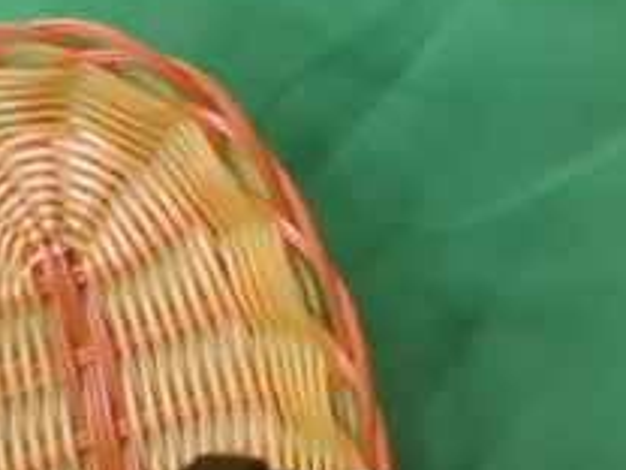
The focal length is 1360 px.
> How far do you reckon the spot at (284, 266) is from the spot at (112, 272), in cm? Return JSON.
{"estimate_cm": 4.7}
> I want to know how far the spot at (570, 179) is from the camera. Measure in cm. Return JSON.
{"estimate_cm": 35.5}
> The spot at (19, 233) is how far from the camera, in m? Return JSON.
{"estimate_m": 0.352}
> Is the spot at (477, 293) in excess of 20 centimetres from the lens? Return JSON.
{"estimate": true}
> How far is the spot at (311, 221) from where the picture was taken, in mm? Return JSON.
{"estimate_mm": 331}
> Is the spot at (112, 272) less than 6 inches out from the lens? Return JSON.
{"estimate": false}
